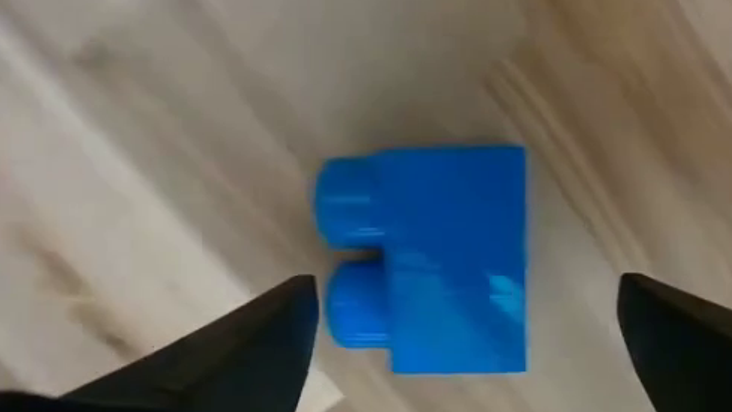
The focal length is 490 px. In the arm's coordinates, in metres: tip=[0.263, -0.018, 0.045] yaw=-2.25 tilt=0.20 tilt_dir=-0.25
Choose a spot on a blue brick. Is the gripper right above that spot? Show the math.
Blue brick: pixel (431, 258)
Going straight down, the gripper lands at: (473, 265)
Error right in the picture: about -0.012 m
Error up in the picture: about 0.002 m
Picture right, in the arm's axes = (cos(yaw), sin(yaw)) = (cos(-2.25), sin(-2.25)) = (-0.628, -0.778)
Picture up, in the arm's axes = (-sin(yaw), cos(yaw)) = (0.778, -0.628)
Move = error right * picture right + error up * picture up = -0.012 * (-0.628, -0.778) + 0.002 * (0.778, -0.628) = (0.009, 0.008) m
Goal = tip + move = (0.263, -0.018) + (0.009, 0.008) = (0.272, -0.010) m
Length of the move = sqrt(0.009^2 + 0.008^2) = 0.012 m
Lined up (within 0.02 m)? 0.012 < 0.02, so yes
